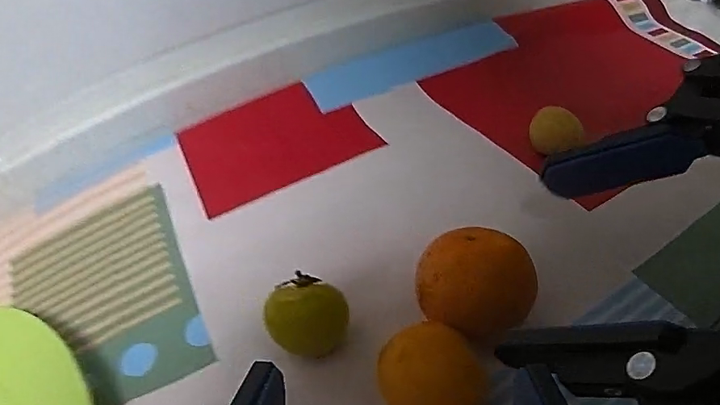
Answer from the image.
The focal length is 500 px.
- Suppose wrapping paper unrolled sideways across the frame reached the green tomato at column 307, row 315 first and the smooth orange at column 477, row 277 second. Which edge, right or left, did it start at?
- Left
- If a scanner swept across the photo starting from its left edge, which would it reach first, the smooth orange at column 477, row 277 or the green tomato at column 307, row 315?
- The green tomato
